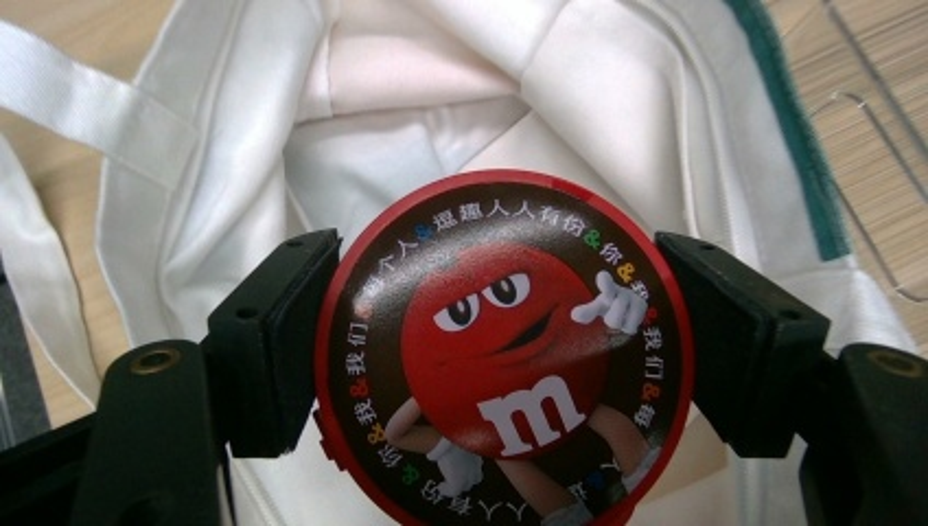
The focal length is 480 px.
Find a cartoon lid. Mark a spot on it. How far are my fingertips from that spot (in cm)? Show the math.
Where the fingertips would meet: pixel (506, 271), depth: about 11.2 cm
Cartoon lid: pixel (504, 347), depth: about 7.0 cm
Forward = object depth - fingertip depth = 7.0 - 11.2 = -4.2 cm
Right of the fingertips: about -0.4 cm
Down from the fingertips: about 1.0 cm
Straight-line distance = sqrt(forward^2 + right^2 + down^2) = sqrt((-4.2)^2 + (-0.4)^2 + 1.0^2) = 4.3 cm
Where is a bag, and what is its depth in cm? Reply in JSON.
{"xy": [300, 106], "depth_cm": 21.5}
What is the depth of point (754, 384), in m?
0.07
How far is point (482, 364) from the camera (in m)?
0.07
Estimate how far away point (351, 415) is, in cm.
7.0
